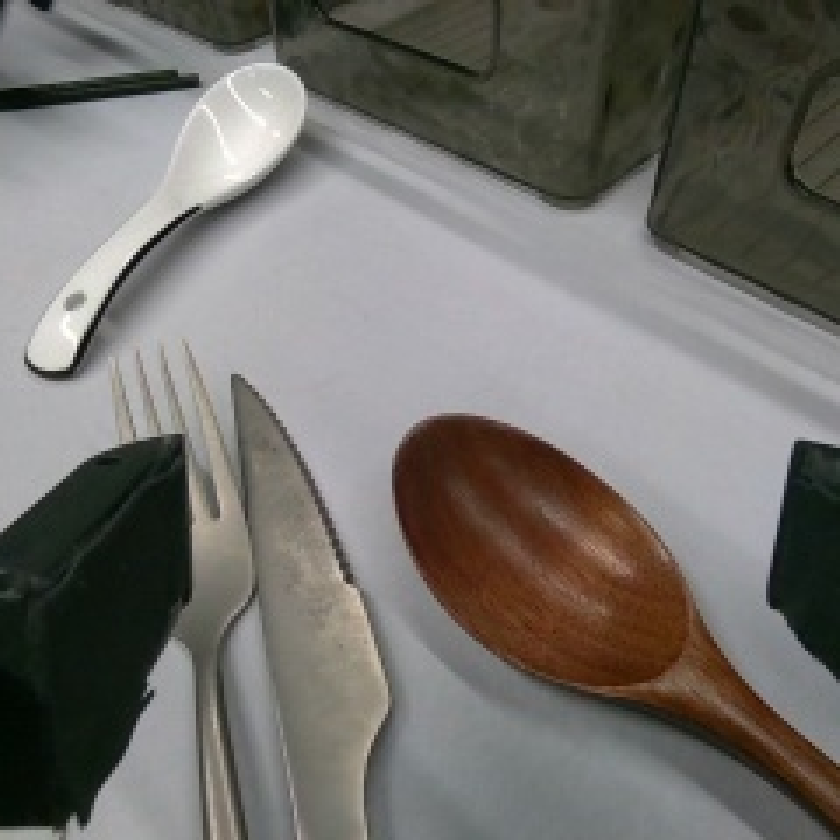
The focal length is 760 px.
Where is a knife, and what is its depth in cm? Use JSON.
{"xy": [330, 687], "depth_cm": 13.9}
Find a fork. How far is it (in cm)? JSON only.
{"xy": [218, 516], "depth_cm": 16.6}
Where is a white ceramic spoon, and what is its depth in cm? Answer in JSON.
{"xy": [239, 134], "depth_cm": 24.8}
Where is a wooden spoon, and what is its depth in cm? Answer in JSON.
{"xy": [547, 568], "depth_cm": 14.3}
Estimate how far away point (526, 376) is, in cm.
18.9
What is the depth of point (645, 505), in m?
0.162
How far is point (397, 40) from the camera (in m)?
0.244
